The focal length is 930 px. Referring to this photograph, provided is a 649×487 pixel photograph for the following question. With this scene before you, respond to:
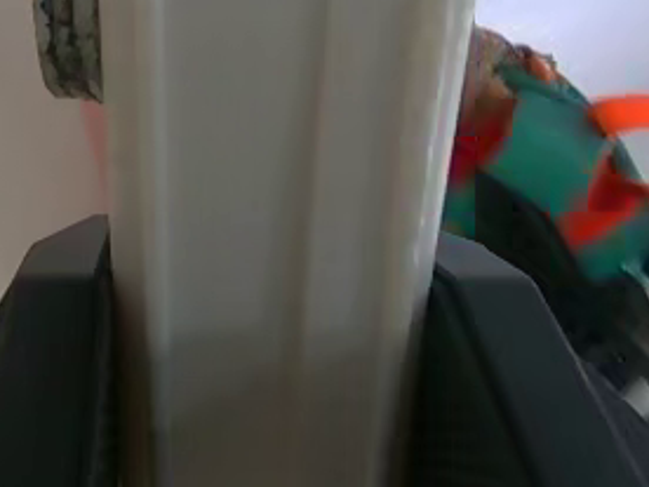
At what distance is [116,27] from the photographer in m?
0.067

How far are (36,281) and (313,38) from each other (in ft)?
0.095

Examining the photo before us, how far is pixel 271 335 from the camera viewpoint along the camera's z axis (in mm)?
72

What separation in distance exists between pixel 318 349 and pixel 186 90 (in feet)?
0.073

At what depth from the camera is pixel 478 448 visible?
67 millimetres

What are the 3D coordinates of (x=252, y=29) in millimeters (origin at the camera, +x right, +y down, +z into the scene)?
(-5, -15, 66)

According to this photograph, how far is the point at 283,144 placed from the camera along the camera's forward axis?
0.068 metres

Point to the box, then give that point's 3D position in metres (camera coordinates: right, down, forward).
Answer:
[280,201], at (-0.003, -0.003, 0.069)

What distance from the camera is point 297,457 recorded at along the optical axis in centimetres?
7.7

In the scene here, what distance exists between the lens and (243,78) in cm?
6.7

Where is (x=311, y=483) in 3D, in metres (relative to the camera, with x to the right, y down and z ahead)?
(-0.001, 0.020, 0.079)

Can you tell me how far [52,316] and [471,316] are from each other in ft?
0.102

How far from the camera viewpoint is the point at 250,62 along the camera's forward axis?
67 millimetres

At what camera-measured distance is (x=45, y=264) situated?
0.245ft
